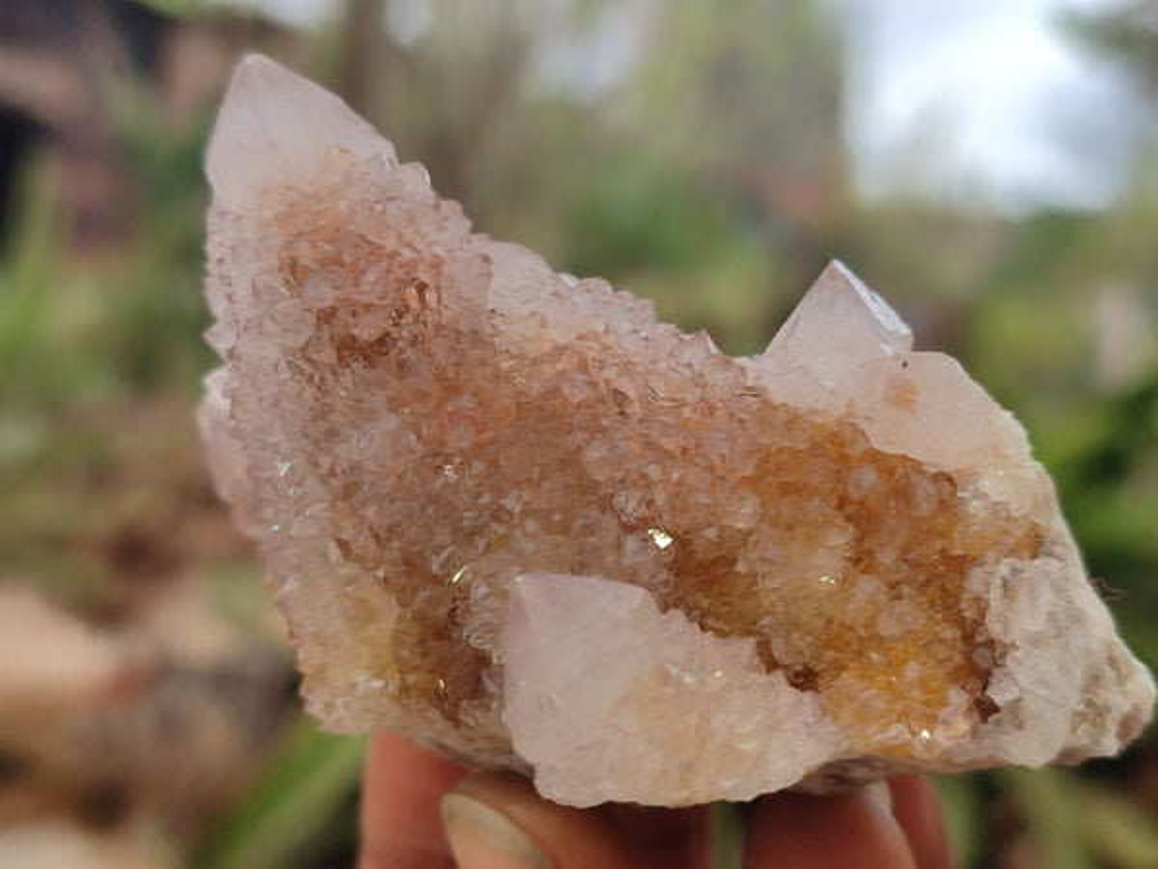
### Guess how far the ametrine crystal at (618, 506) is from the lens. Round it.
About 12 centimeters

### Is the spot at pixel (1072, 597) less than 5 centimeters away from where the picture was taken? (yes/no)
No

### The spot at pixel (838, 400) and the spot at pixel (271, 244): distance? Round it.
About 5 centimeters

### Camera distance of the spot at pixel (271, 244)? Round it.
About 12 centimeters

